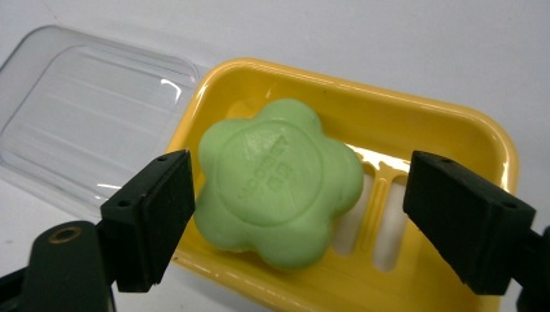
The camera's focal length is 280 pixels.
> What is the distance between the camera and the yellow dish at (448,139)?
[a] 2.2 inches
[b] 4.5 inches
[c] 3.2 inches
[d] 6.5 inches
b
> What is the distance between the camera and the green soap at (279,182)?
[a] 3.8 inches
[b] 1.9 inches
a
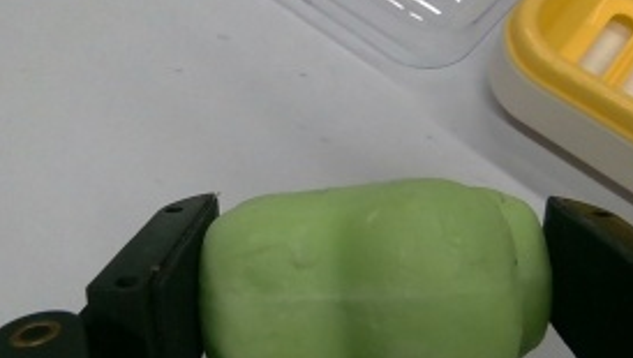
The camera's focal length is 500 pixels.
> What is the distance between the camera and the green soap bar at (373,285)?
[a] 21.5 inches
[b] 2.8 inches
[c] 10.8 inches
[d] 5.5 inches
b
> What is the distance between the camera and the spot at pixel (137,107)?
[a] 4.8 inches
[b] 7.5 inches
b
